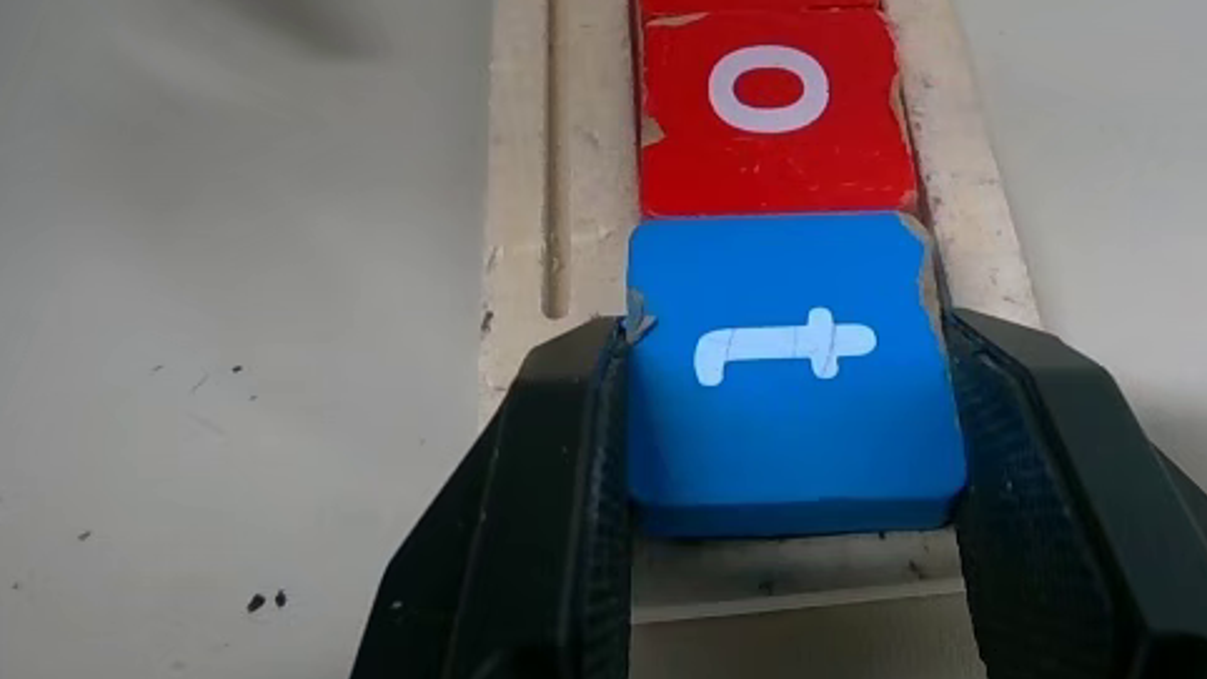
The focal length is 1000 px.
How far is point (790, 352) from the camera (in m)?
0.09
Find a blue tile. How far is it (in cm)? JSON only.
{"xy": [790, 402], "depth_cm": 8.7}
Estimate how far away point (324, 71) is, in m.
0.13
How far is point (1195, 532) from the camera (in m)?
0.06
